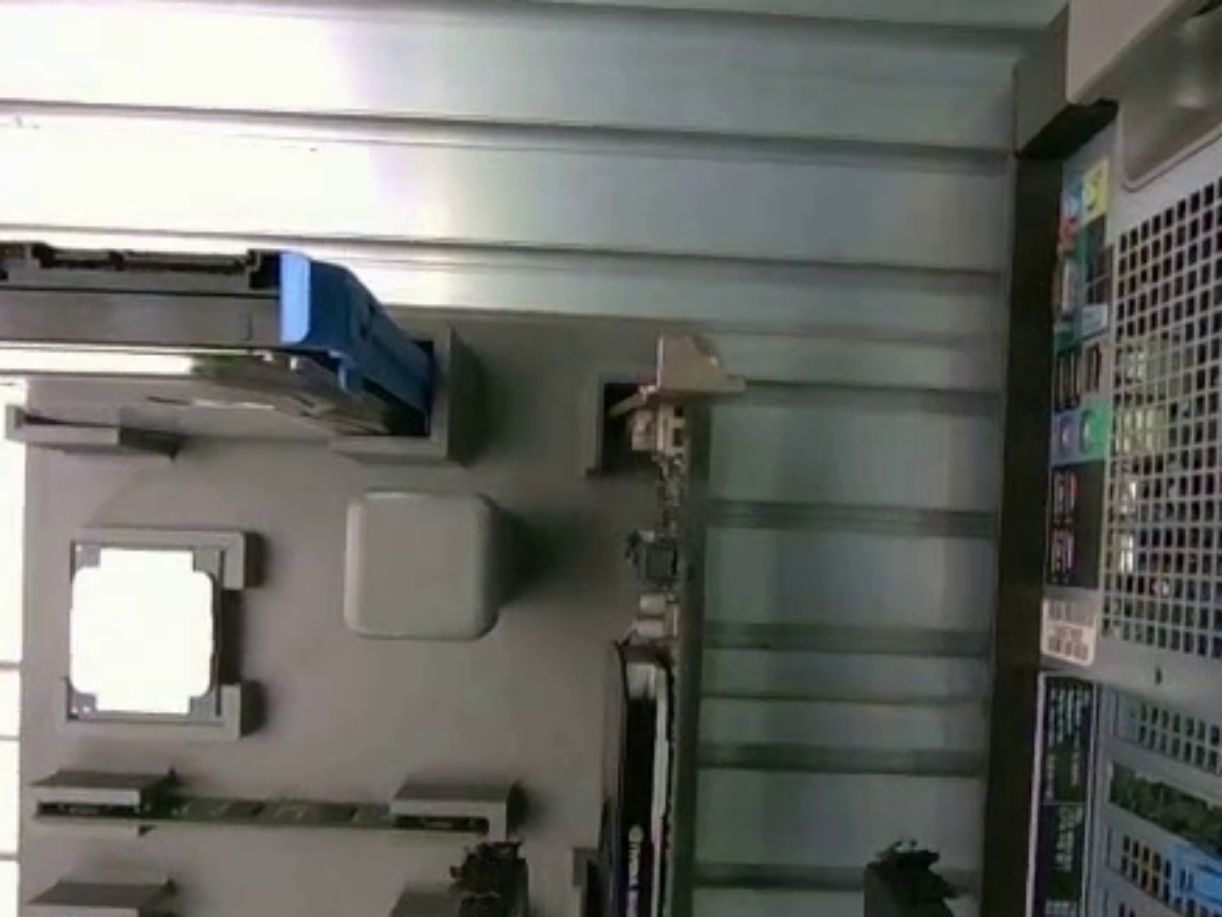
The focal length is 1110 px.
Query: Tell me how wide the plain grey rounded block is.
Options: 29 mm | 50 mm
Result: 29 mm
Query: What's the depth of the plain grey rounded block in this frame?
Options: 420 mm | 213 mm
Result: 213 mm
